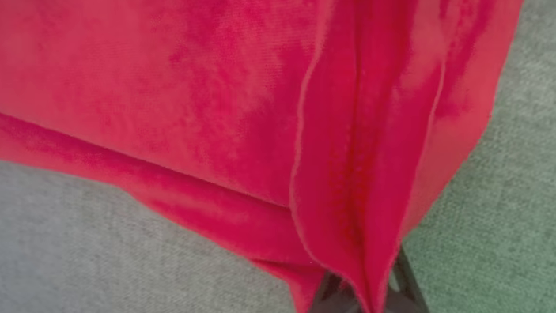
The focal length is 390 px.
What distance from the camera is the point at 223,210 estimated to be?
0.110m

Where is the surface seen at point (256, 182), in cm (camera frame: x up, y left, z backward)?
(-0.7, 0.5, -10.2)

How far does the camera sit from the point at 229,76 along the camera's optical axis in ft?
0.335

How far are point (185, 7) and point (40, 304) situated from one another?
124 mm

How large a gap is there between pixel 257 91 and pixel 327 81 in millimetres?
18

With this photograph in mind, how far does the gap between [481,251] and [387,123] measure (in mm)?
40

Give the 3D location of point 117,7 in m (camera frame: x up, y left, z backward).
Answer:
(0.038, 0.040, -0.111)

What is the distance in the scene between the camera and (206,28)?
0.103m

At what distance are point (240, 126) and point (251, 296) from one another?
52 millimetres

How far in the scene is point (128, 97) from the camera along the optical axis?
0.114 m

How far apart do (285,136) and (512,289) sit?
0.068 meters

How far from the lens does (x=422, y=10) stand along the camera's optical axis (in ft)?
0.257

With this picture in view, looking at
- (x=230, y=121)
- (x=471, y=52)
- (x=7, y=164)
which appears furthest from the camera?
(x=7, y=164)

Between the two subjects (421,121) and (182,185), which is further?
(182,185)

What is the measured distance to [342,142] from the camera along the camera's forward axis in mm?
90

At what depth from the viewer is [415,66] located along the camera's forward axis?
8.0cm

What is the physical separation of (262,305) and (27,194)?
91mm

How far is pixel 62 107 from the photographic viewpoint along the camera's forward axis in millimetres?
123

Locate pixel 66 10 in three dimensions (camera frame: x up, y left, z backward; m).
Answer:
(0.038, 0.054, -0.117)

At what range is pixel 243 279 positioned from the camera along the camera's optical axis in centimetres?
11.9

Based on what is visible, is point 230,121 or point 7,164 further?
point 7,164

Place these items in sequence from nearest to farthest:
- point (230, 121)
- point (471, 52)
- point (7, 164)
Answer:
point (471, 52) → point (230, 121) → point (7, 164)

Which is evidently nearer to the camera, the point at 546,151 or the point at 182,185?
the point at 546,151
